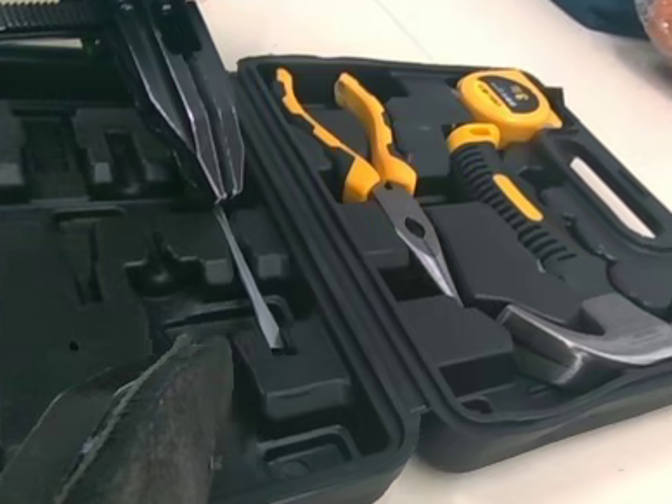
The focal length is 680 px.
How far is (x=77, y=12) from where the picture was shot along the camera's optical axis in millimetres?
277

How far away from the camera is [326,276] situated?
241mm

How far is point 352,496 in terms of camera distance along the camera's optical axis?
18.8 centimetres

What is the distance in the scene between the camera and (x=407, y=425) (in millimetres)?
201

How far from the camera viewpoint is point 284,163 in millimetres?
288

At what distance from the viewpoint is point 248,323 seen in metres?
0.23

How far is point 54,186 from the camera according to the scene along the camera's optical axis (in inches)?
10.51

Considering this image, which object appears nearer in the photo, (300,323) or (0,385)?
(0,385)

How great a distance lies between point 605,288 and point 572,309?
0.03 m

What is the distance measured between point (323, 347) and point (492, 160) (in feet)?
0.49

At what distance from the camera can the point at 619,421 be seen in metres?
0.25

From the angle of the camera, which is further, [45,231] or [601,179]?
[601,179]

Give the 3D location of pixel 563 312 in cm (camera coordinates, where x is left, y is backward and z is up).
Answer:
(-8.9, -25.5, -2.3)

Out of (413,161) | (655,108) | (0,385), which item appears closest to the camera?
(0,385)

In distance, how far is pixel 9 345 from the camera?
7.85 inches

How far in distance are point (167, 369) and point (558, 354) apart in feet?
0.63

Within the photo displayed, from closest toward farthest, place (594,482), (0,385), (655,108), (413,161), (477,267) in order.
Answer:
1. (0,385)
2. (594,482)
3. (477,267)
4. (413,161)
5. (655,108)

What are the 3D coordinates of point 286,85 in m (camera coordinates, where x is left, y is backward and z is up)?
(0.022, -0.334, 0.079)

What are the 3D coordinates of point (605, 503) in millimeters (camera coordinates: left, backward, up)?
(-93, -221, -87)

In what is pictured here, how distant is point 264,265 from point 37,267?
0.07 metres

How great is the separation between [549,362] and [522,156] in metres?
0.14

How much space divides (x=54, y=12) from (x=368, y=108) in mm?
137
